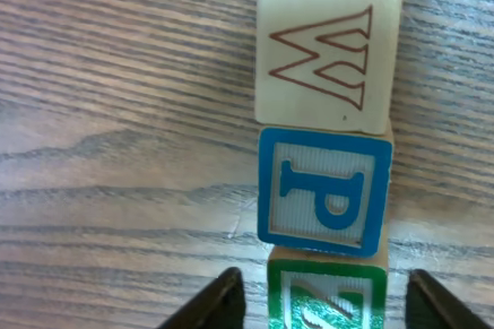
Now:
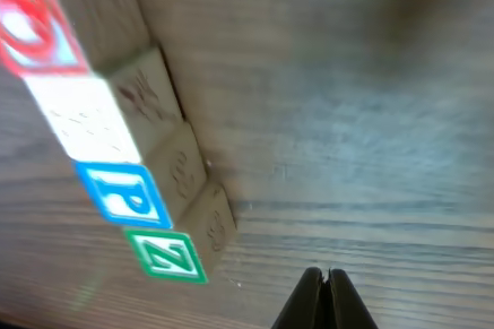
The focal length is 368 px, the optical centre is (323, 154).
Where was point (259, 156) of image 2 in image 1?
[468, 174]
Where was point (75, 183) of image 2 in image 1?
[149, 200]
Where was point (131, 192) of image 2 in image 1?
[336, 188]
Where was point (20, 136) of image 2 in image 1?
[100, 119]
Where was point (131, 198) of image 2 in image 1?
[330, 199]
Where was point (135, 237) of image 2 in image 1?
[281, 275]
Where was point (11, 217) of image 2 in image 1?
[8, 251]
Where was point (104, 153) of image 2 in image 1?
[328, 113]
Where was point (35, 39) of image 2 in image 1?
out of view
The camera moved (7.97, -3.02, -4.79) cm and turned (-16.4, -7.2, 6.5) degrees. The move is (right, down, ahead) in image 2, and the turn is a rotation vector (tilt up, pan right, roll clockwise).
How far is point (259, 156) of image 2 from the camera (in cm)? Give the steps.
Match in image 1: (468, 174)
Lens distortion: small
With the camera's turn undone = (468, 174) rotated by (16.4, 7.2, -6.5) degrees = (526, 44)
Parallax in x = 526 - 259 = 267 px
Pixels from centre = 526 - 323 = 203 px
Depth = (focal length * move right - pixels from centre * move ahead) / parallax = (368 * 7.97 - 203 * (-4.79)) / 267 = (2932.96 - (-972.37)) / 267 = 3905.33 / 267 = 14.6 cm
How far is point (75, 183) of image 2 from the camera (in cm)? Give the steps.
Match in image 1: (149, 200)
Lens distortion: small
With the camera's turn undone = (149, 200) rotated by (16.4, 7.2, -6.5) degrees = (203, 110)
Parallax in x = 203 - 75 = 128 px
Pixels from centre = 203 - 323 = -120 px
Depth = (focal length * move right - pixels from centre * move ahead) / parallax = (368 * 7.97 - (-120) * (-4.79)) / 128 = (2932.96 - 574.8) / 128 = 2358.16 / 128 = 18.4 cm
